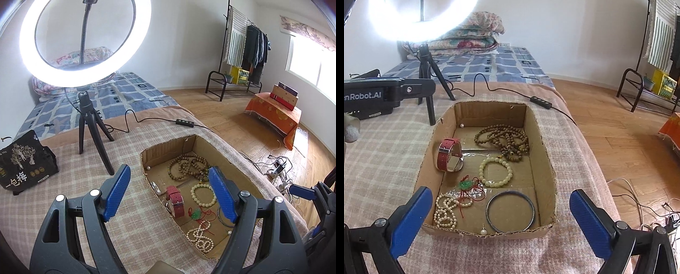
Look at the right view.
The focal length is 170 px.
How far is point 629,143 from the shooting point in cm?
94.2

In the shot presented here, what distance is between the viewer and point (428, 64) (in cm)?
34.5

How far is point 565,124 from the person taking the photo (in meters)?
0.41

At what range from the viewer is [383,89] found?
0.09 m

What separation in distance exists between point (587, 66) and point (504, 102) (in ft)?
5.49

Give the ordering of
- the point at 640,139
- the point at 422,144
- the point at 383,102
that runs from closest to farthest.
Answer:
the point at 383,102
the point at 422,144
the point at 640,139

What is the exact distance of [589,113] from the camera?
1179 millimetres

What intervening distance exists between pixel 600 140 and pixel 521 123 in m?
0.78

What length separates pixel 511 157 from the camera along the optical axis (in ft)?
0.99

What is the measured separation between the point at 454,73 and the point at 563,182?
2.316 feet

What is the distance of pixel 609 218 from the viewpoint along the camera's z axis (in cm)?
7.0

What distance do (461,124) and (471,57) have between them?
81.3cm

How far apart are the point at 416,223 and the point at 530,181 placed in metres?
0.21

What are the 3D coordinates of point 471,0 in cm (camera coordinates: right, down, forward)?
(-7.8, -28.8, 25.6)

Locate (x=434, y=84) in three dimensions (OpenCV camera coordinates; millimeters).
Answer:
(-80, -54, 152)

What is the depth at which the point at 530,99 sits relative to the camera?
0.50 meters

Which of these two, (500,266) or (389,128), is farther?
(389,128)

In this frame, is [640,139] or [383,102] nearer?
[383,102]

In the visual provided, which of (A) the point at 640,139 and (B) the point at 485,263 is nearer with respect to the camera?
(B) the point at 485,263

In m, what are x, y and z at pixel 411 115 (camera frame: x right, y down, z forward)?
(-0.281, -0.062, 0.400)

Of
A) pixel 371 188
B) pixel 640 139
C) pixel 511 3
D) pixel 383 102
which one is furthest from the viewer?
pixel 511 3

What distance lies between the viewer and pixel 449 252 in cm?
16.8

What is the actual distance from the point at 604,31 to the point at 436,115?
6.059 ft
